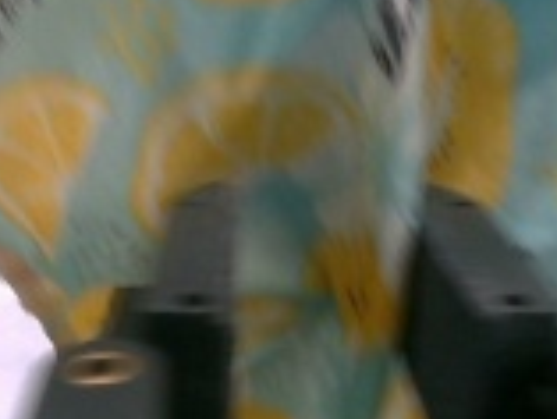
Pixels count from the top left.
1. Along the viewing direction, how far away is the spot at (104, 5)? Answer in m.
It's about 0.100 m away.
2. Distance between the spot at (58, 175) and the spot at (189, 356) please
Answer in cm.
4.9 cm
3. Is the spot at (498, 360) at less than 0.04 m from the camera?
no
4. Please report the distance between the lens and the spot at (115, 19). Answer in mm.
101 mm or so.
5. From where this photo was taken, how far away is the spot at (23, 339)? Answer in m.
0.350 m or so.
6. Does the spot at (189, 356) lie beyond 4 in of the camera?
no
